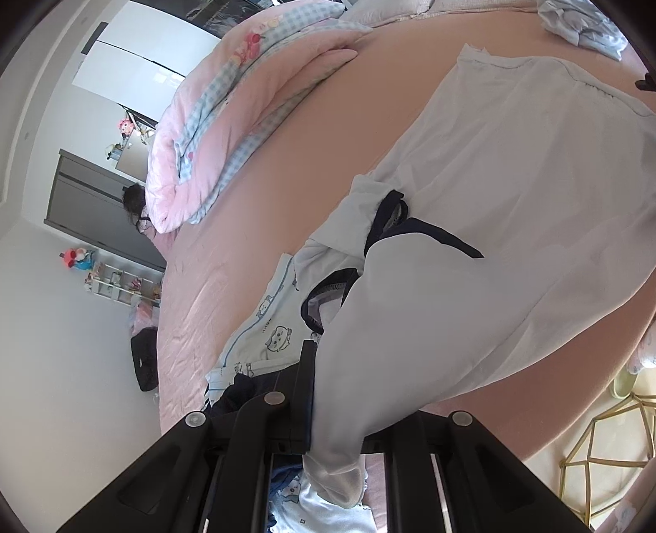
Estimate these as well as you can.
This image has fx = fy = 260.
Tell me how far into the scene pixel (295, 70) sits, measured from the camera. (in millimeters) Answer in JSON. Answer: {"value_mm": 541}
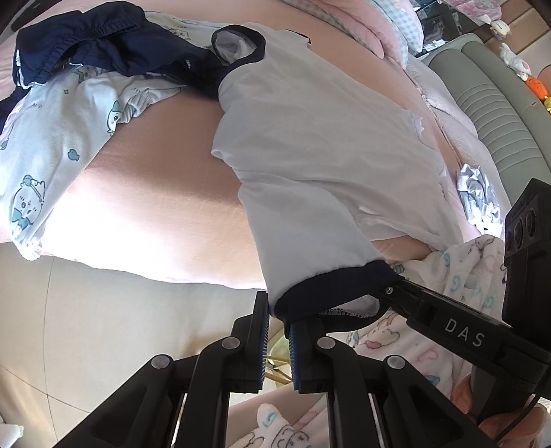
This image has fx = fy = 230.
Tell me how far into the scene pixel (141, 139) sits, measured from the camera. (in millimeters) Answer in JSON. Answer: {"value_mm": 130}
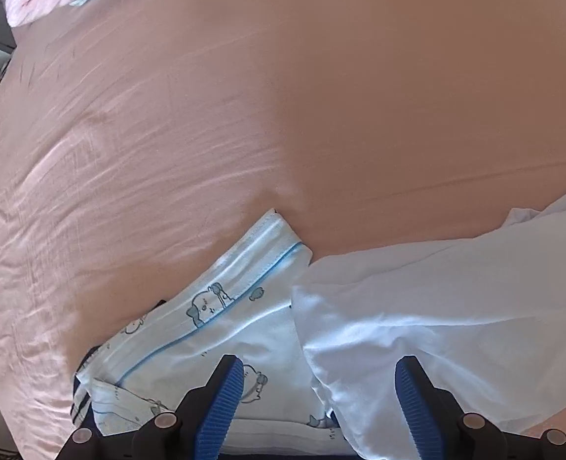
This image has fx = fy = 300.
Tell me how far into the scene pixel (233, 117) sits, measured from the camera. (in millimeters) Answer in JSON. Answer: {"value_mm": 240}
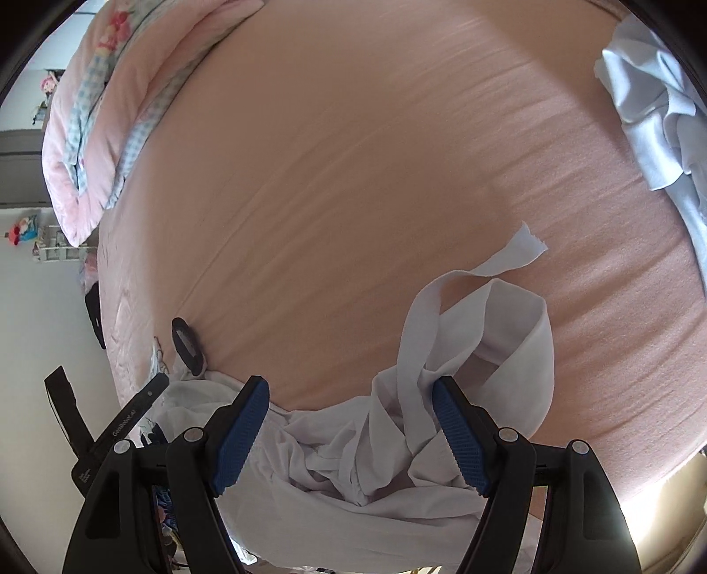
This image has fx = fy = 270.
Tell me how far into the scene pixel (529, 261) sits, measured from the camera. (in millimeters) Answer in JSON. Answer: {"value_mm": 117}
